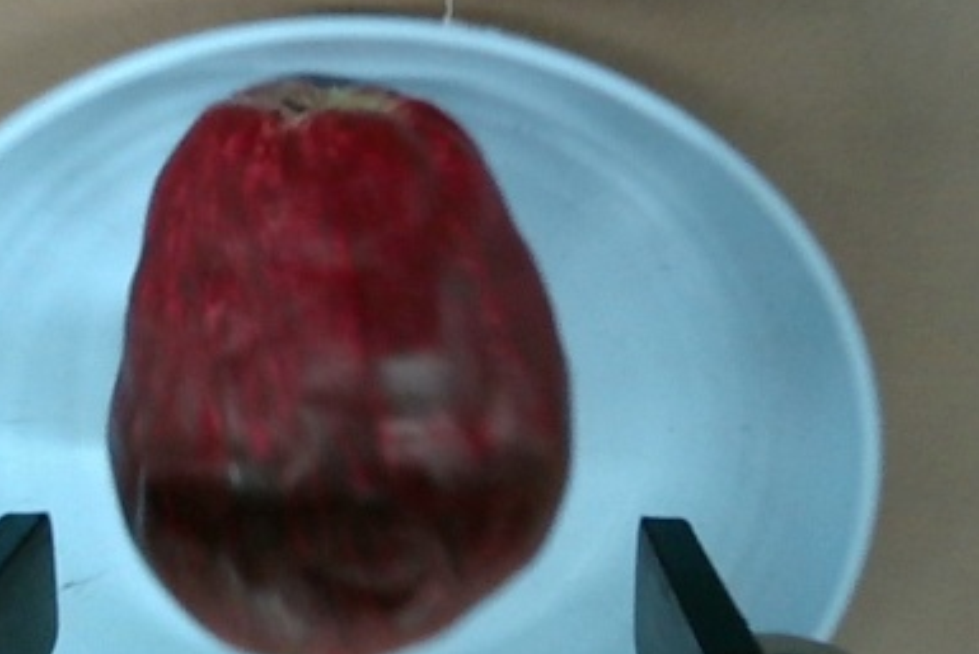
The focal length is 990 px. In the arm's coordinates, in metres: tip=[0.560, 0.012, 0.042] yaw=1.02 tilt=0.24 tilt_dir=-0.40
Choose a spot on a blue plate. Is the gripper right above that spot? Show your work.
Blue plate: at (718, 357)
Going straight down, the gripper lands at: (349, 420)
Gap right in the picture ≈ 0.074 m
Gap up in the picture ≈ 0.019 m
Picture right, in the arm's axes = (cos(yaw), sin(yaw)) = (cos(1.02), sin(1.02)) = (0.523, 0.852)
Picture up, in the arm's axes = (-sin(yaw), cos(yaw)) = (-0.852, 0.523)
Move = gap right × picture right + gap up × picture up = 0.074 × (0.523, 0.852) + 0.019 × (-0.852, 0.523) = (0.023, 0.073) m
Goal = tip + move = (0.560, 0.012) + (0.023, 0.073) = (0.583, 0.085) m
Distance to move = √(0.023² + 0.073²) = 0.077 m
Lined up (within 0.02 m)? 0.077 ≥ 0.02, so no
